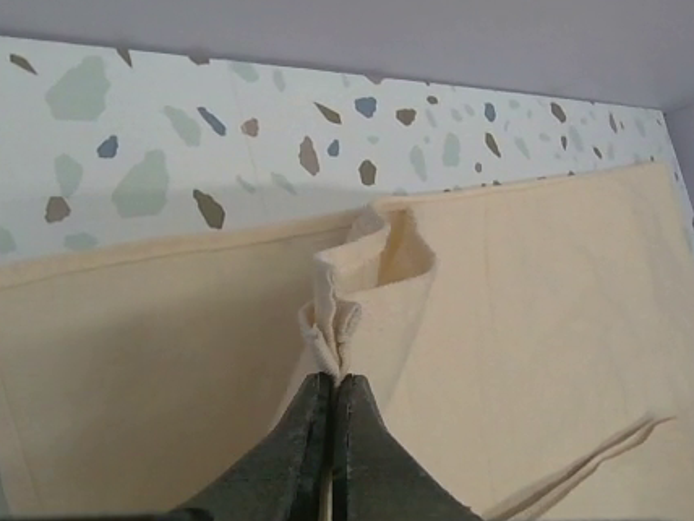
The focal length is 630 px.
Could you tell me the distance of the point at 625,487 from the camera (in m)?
0.415

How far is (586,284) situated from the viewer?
0.458m

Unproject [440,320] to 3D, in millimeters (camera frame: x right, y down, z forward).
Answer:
(52, 33, 348)

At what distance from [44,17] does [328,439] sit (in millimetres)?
214

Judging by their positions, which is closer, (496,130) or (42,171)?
(42,171)

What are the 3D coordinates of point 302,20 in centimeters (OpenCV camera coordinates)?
(-2.0, -11.0, 29.3)

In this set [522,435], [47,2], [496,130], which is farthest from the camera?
[496,130]

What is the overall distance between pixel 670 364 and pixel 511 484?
9.52 inches

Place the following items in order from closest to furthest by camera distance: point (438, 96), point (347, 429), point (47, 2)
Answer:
1. point (347, 429)
2. point (47, 2)
3. point (438, 96)

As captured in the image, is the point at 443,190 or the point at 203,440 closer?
the point at 203,440

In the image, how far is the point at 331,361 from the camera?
0.153 metres

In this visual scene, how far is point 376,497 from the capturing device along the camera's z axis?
0.079 meters

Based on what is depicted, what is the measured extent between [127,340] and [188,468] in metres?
0.055

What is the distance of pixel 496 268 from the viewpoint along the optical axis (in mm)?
393

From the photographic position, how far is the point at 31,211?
23.4 cm

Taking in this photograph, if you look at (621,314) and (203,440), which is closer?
(203,440)

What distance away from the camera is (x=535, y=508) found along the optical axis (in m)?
0.353

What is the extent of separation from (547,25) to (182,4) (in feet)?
0.706

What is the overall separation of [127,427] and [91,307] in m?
0.046

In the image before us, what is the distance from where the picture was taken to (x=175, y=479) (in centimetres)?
23.9

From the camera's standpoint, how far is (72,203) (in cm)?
24.4

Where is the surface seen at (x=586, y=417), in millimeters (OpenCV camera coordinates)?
(160, 105, 412)

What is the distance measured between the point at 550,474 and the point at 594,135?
0.301 metres
